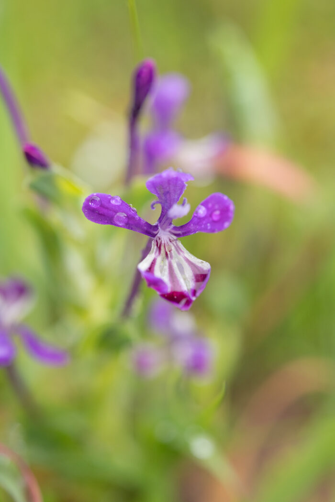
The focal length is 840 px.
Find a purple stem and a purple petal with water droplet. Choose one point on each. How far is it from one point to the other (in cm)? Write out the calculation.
Purple stem: at (135, 283), depth ≈ 13.0 cm
Purple petal with water droplet: at (115, 213), depth ≈ 11.5 cm
Gap across the image ≈ 1.0 cm
Depth gap = 13.0 - 11.5 = 1.5 cm
Straight-line distance = √(gap across the image² + depth gap²) = √(1.0² + 1.5²) = 1.8 cm
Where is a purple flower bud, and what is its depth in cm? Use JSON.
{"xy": [142, 84], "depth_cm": 13.2}
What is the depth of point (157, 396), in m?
0.191
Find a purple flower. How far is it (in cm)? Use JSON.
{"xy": [165, 234], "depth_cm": 11.8}
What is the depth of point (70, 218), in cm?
14.5
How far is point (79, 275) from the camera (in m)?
0.153
